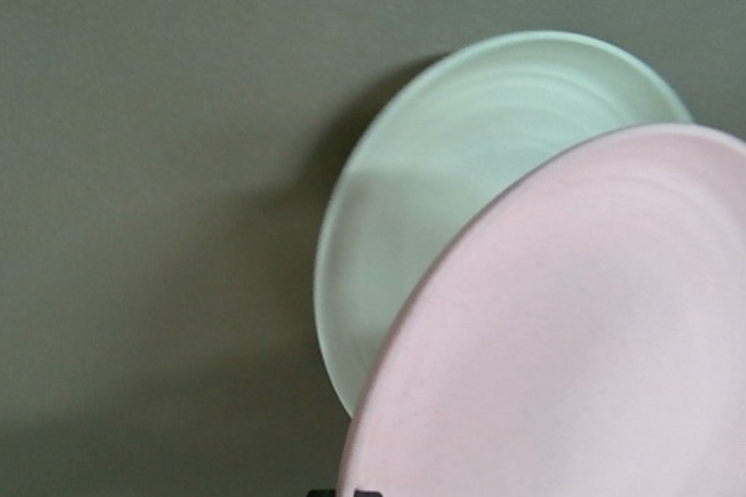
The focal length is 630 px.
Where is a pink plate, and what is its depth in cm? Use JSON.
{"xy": [618, 407], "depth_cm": 18.5}
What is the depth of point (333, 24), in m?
0.225
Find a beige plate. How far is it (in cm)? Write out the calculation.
Location: (423, 198)
Edge pixels: (313, 305), (615, 47)
Size in pixels = sqrt((615 - 313)^2 + (305 - 47)^2) = 397 px
Real size: about 15.7 cm
Depth = focal length * real size / size in pixels = 630 * 15.7 / 397 = 24.9 cm
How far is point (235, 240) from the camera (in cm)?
23.4
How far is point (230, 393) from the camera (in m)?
0.250
